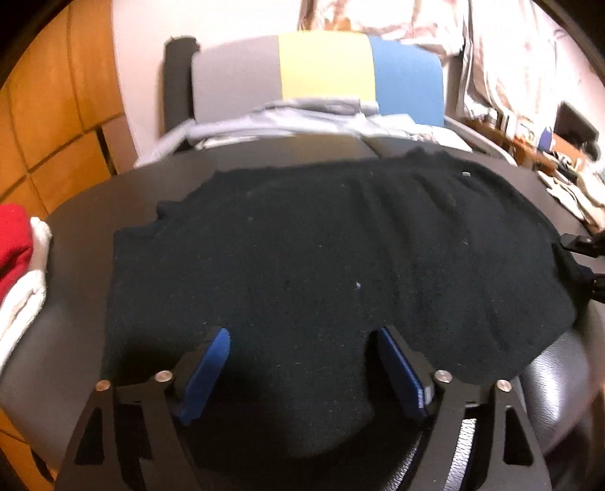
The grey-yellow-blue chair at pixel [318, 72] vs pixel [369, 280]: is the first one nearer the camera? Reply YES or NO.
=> NO.
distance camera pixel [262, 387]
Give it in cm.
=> Around 9.5 cm.
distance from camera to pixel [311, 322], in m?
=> Around 0.112 m.
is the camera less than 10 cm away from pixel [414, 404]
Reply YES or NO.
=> YES.
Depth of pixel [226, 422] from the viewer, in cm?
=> Around 8.5 cm.
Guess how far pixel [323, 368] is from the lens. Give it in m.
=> Around 0.098 m.
